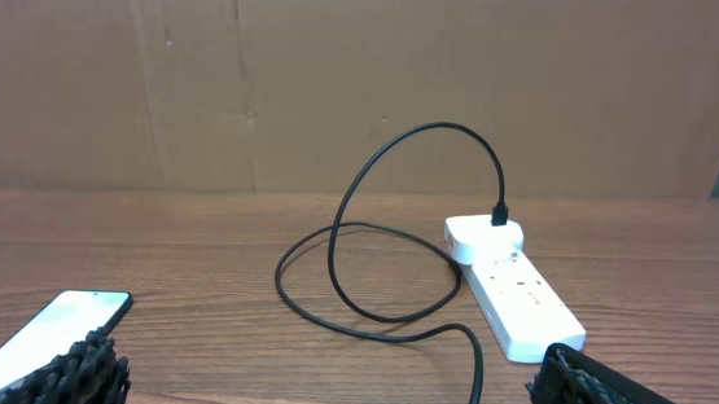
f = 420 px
**Compared with the spot now at the image centre, does the phone @ <83, 310> slip out of the picture later or earlier when the camera turns right?
A) later
B) earlier**
B

**To switch this shot from landscape to portrait, suppose you rotate it a quarter turn to the right, clockwise. Would the charger @ <531, 321> then sit above or below the phone @ <83, 310>?
A) below
B) above**
A

